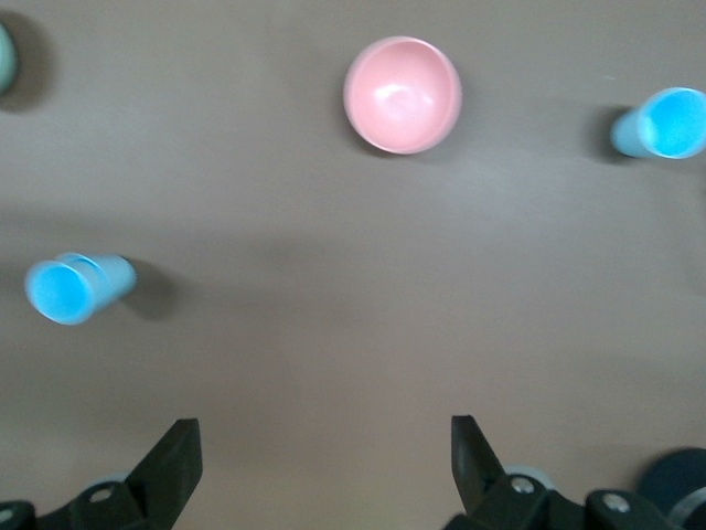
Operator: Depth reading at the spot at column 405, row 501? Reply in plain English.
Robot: 657 mm, roughly.
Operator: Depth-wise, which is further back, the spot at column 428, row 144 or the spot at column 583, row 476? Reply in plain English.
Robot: The spot at column 583, row 476 is further away.
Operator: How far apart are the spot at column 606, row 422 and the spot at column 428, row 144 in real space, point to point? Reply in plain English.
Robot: roughly 475 mm
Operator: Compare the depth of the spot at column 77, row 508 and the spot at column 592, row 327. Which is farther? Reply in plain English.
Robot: The spot at column 592, row 327 is deeper.
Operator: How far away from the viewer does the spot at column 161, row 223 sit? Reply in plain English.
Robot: Depth: 612 mm.
